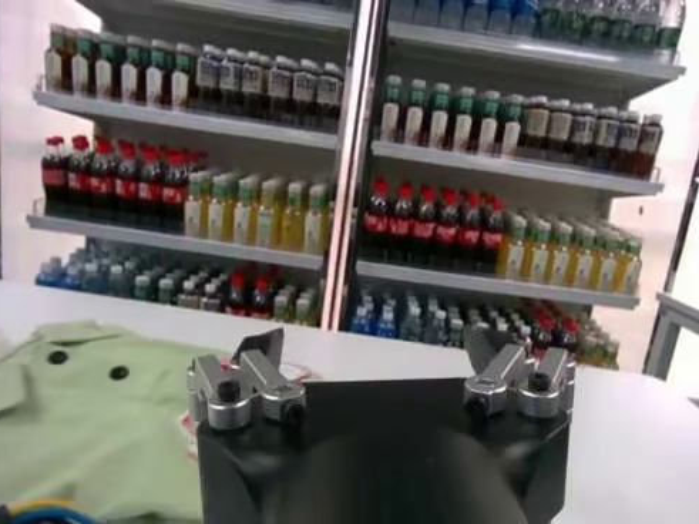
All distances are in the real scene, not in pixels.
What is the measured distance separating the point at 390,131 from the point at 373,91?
0.478 ft

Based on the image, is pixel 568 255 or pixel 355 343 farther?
pixel 568 255

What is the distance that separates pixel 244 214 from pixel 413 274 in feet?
1.740

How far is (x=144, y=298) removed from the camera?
4.764 feet

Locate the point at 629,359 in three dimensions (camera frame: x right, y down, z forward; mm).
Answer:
(1055, 367, 1666)

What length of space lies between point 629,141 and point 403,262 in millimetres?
755

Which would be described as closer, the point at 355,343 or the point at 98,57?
the point at 355,343

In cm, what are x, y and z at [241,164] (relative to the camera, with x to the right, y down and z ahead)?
(-37.1, -33.7, 164.9)

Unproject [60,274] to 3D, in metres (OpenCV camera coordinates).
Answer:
(-0.866, 0.037, 1.464)

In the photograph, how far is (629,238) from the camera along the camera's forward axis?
1331 mm

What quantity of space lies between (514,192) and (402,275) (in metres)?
0.568

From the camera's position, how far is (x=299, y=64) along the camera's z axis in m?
1.377

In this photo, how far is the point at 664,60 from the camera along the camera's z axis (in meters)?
1.308

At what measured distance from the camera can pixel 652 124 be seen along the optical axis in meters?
1.285

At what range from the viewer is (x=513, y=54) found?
1.301 m

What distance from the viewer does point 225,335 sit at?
0.551 metres

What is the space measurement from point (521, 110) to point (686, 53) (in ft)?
2.351

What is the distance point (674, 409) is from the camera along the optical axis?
1.644ft

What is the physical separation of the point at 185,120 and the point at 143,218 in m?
0.324

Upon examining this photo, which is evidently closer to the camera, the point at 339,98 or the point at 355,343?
the point at 355,343

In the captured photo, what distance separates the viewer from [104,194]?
1411 mm
